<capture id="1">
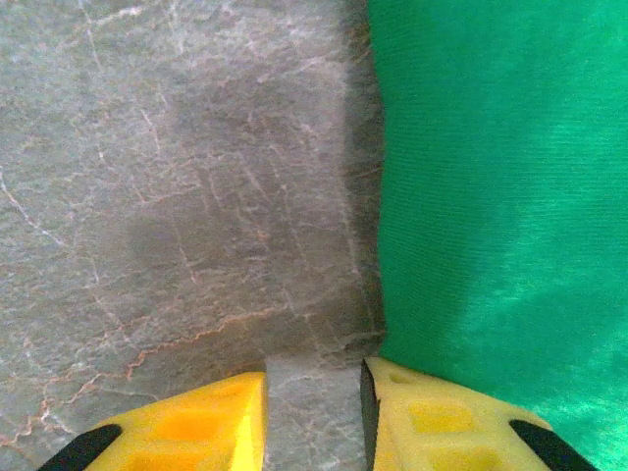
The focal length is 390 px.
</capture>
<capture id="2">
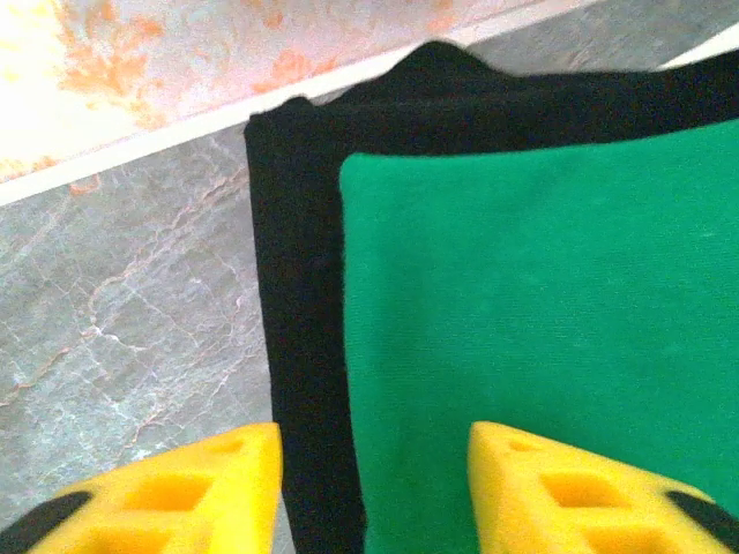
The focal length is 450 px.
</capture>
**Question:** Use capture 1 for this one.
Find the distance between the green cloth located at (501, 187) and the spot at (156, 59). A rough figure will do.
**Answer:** 70 mm

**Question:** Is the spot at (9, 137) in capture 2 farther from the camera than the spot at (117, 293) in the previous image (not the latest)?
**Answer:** yes

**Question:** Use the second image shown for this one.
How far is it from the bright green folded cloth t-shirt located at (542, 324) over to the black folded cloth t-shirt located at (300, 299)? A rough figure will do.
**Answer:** 63 mm

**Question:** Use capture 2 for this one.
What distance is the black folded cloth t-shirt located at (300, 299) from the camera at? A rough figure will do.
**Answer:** 123 mm

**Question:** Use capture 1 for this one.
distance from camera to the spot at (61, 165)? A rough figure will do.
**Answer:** 76 mm

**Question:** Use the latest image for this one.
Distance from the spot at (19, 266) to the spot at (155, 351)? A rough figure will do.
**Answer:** 71 mm

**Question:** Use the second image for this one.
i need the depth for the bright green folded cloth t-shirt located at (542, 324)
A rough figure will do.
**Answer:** 110 mm

